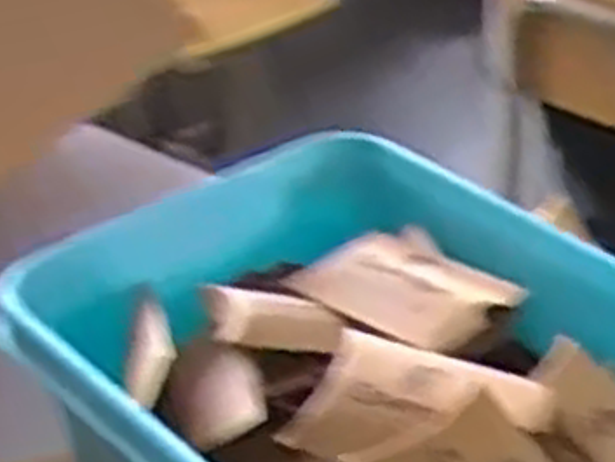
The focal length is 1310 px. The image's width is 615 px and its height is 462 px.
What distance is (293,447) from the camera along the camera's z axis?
475 millimetres

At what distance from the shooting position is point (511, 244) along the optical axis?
0.547m

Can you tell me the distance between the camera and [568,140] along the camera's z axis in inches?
55.10

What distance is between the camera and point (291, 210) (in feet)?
1.919

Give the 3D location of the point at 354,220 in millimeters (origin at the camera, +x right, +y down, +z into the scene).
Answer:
(21, -5, 586)

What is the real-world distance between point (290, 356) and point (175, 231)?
9.8 cm

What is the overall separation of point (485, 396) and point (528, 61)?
0.975m

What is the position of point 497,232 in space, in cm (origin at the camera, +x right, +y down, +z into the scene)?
(8.1, 0.1, 55.1)

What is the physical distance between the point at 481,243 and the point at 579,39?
0.796m

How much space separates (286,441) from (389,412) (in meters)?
0.040

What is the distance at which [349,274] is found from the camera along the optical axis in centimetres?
54.1

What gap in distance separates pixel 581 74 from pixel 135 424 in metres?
0.967

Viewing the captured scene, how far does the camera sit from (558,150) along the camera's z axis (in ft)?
4.704

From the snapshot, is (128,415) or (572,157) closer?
(128,415)

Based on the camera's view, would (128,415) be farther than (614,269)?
No

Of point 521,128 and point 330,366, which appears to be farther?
point 521,128

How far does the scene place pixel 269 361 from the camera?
20.11 inches

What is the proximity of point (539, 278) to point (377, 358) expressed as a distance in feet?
0.300

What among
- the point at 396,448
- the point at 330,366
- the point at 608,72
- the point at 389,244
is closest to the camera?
the point at 396,448

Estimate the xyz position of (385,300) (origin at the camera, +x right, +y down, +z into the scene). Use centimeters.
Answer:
(3.2, 2.8, 52.7)

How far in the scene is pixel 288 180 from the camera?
590mm

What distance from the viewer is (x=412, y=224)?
1.903 ft

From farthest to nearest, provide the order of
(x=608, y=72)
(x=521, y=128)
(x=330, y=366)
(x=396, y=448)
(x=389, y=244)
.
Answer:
(x=521, y=128), (x=608, y=72), (x=389, y=244), (x=330, y=366), (x=396, y=448)
